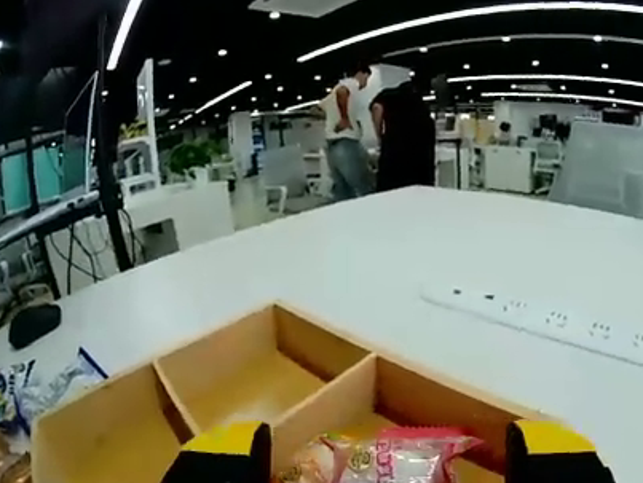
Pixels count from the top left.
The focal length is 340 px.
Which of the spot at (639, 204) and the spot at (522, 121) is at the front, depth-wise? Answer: The spot at (639, 204)
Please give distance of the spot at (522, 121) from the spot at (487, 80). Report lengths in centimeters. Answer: 90.9 centimeters
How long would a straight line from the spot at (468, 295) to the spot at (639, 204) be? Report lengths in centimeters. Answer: 86.2 centimeters
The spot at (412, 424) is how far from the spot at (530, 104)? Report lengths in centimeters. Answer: 584.3 centimeters
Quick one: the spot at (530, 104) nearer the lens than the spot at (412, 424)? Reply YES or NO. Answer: NO
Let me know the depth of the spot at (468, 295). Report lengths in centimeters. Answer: 30.8 centimeters
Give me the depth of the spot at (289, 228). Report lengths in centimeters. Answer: 65.0 centimeters
